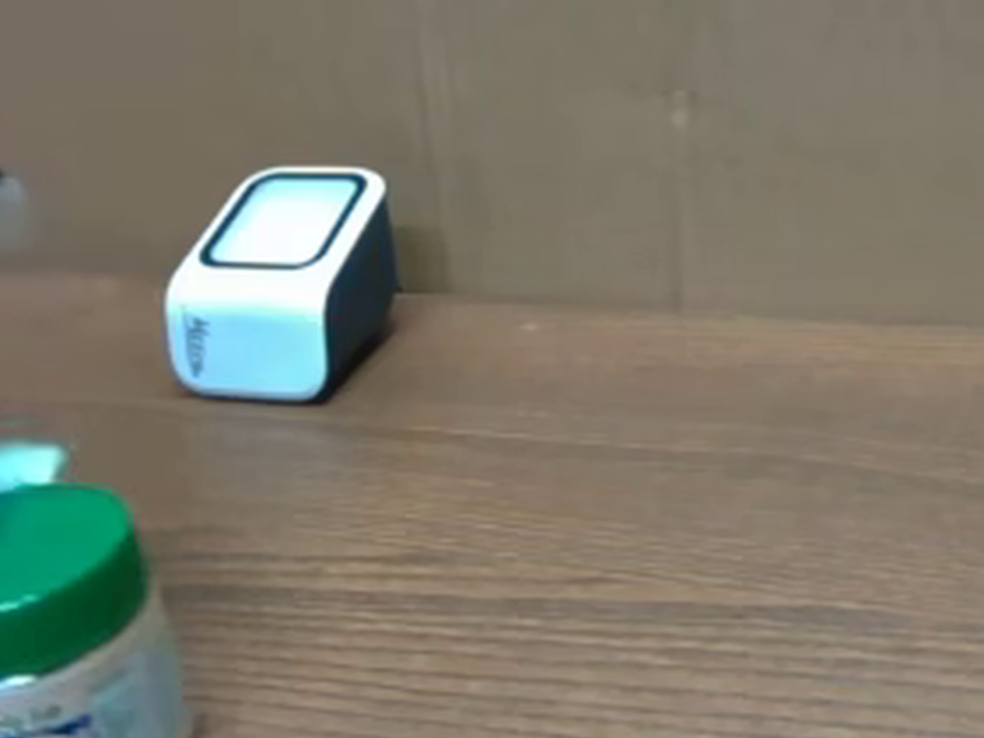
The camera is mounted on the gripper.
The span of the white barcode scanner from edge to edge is 115 mm.
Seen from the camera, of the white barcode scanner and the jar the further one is the white barcode scanner.
